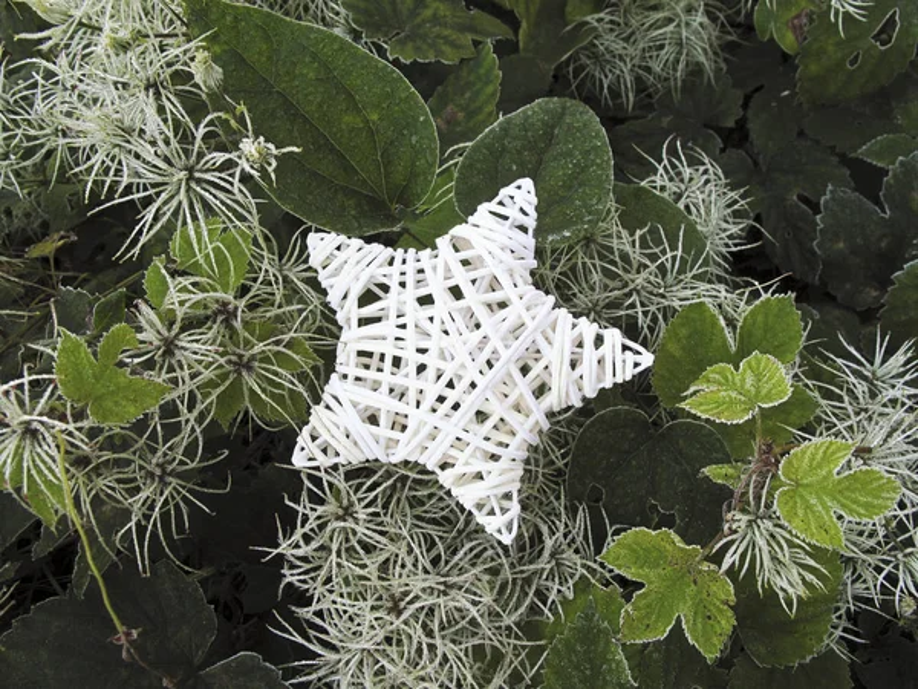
The longest visible dimension of the green plant stem @ (86, 541) is 9.3 centimetres.
From one end to the other, the green leaf @ (647, 472) is roughly 7.8 centimetres.
The real width of the woven wicker star is roughly 13.3 centimetres.
The small green leaflet @ (672, 590) is approximately 4.8 centimetres in width.
